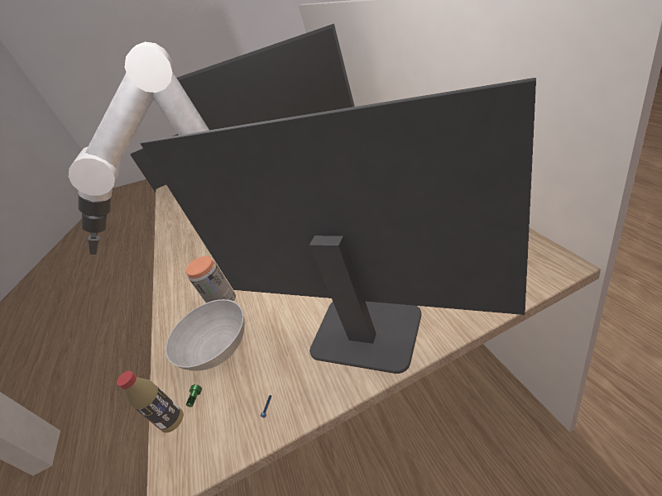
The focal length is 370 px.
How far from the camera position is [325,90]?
127.9 centimetres

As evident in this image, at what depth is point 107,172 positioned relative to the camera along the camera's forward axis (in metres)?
0.908

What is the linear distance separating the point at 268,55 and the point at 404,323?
0.955 m

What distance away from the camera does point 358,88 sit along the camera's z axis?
1.495m

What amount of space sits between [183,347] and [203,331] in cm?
6.3

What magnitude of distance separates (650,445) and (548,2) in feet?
4.101

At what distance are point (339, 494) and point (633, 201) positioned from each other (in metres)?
1.927

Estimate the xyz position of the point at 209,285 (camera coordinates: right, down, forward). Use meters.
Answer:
(-0.307, 0.095, 0.944)

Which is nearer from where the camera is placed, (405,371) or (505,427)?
(405,371)

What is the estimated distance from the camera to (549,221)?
844mm

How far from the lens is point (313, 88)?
127.2cm

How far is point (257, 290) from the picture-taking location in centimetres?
84.2

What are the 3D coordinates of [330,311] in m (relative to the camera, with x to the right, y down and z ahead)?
(-0.001, 0.149, 0.878)

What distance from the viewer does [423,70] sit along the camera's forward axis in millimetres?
1030

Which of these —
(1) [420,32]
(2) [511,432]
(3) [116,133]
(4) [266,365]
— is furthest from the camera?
(2) [511,432]

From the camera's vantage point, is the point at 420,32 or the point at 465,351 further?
the point at 420,32

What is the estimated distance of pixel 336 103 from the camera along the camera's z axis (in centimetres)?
130.7
